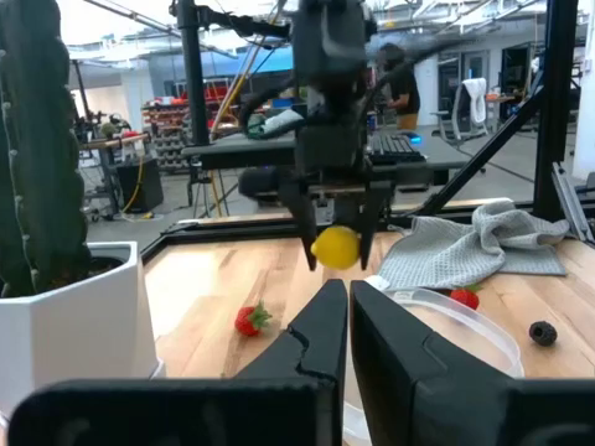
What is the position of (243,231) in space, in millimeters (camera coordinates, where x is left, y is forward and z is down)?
(108, 816, 16)

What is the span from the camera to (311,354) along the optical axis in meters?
0.065

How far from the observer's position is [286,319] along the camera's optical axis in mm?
496

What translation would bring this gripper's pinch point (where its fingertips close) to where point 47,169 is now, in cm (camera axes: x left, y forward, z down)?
(19.6, 18.8, -5.9)

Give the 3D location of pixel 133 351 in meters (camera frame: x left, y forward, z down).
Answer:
(0.141, 0.349, 0.111)

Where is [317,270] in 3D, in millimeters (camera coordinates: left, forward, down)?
(-33, 625, 74)

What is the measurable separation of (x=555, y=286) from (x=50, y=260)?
1.798ft

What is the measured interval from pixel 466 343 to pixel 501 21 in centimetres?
501.5

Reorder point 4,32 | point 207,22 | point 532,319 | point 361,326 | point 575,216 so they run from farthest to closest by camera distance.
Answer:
point 207,22, point 575,216, point 532,319, point 4,32, point 361,326

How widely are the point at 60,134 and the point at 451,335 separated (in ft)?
1.309

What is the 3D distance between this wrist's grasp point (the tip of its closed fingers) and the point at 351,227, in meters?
0.274

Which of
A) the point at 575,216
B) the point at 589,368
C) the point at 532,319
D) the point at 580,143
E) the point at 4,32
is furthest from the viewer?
the point at 580,143

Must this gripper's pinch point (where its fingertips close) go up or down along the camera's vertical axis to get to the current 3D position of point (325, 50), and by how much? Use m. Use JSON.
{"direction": "up", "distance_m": 0.152}

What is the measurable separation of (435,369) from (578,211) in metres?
0.729

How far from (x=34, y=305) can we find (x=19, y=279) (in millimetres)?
52

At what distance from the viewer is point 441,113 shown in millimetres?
4496

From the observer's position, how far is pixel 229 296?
57.3cm

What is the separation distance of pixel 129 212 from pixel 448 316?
180.14 inches

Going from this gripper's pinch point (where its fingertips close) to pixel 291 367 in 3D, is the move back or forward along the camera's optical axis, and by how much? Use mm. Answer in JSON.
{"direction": "back", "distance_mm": 48}

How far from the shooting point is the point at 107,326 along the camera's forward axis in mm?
319

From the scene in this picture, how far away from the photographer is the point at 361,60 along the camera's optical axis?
30.7 cm

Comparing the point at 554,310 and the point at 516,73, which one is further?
the point at 516,73

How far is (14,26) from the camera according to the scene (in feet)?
0.885

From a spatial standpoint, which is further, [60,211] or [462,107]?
[462,107]

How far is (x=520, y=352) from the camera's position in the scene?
36.0 centimetres

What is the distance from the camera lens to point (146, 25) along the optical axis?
15.474ft

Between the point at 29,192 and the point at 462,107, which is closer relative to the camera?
the point at 29,192
